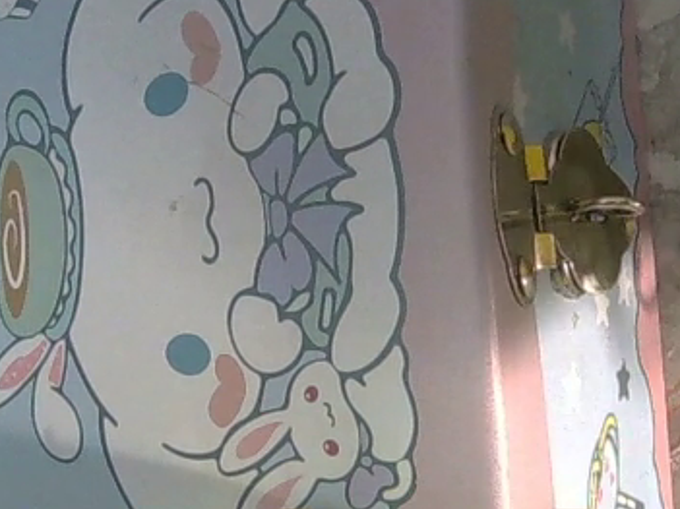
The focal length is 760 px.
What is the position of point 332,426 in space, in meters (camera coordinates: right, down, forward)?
(-0.001, 0.020, 0.090)

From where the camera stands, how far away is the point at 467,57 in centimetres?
8.0

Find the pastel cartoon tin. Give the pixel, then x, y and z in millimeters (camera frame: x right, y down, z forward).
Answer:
[186, 196], at (-20, -8, 103)

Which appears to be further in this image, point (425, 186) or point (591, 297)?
point (591, 297)

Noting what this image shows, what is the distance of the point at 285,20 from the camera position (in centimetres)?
9.3

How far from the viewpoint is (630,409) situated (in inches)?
4.52

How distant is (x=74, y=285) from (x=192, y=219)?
0.087 feet

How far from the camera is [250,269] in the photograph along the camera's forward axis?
3.83 inches

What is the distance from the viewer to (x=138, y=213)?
0.357 ft

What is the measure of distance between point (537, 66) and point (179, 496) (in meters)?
0.07

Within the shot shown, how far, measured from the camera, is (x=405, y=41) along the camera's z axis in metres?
0.08

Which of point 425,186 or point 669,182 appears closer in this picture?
point 425,186

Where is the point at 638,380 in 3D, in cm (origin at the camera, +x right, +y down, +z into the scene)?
(4.9, 2.1, 12.1)

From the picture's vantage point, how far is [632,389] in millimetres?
117

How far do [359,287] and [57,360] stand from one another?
5.8cm

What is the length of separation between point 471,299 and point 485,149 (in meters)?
0.02

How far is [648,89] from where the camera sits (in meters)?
0.14

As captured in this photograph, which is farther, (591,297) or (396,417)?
(591,297)
